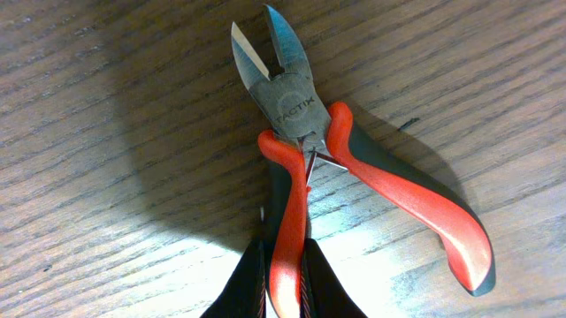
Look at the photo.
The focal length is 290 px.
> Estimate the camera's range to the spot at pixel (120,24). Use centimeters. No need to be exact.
6 cm
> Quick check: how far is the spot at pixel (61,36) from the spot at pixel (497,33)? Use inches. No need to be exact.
4 in
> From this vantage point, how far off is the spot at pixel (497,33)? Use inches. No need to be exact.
3 in
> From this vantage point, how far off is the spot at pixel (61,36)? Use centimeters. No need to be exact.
6 cm
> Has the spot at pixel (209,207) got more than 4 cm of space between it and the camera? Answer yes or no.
yes
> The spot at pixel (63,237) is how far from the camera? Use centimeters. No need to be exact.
9 cm
